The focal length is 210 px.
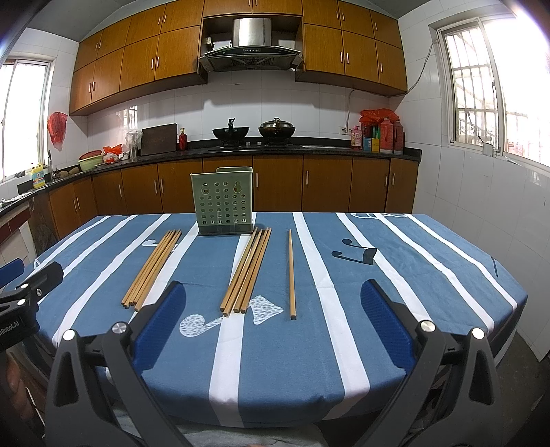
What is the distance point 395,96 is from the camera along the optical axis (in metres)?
1.782

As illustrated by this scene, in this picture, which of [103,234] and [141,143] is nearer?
[103,234]

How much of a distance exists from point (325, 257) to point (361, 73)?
1976mm

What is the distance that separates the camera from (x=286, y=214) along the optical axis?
0.609 m

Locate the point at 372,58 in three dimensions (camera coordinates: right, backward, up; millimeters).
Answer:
(963, -1414, 1615)

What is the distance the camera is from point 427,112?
54.28 inches

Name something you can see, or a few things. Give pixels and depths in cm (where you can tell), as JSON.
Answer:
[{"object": "single chopstick", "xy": [291, 273], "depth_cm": 33.6}, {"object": "dark counter", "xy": [309, 143]}, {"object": "green perforated utensil holder", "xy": [224, 203], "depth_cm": 45.4}]

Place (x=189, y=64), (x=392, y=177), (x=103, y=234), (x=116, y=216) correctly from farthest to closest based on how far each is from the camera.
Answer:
(x=392, y=177)
(x=189, y=64)
(x=116, y=216)
(x=103, y=234)

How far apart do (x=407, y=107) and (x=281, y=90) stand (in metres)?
1.349

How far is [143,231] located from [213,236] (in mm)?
207

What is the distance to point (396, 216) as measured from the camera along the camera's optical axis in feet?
2.050

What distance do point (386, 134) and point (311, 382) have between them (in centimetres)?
213.7

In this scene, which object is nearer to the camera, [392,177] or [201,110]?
[392,177]

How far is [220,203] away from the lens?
0.452 meters

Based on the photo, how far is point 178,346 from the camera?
0.198m

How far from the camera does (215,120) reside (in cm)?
188.4

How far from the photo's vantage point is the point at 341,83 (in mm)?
1748

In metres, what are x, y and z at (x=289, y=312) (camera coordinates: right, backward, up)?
(0.021, -0.260, -0.116)
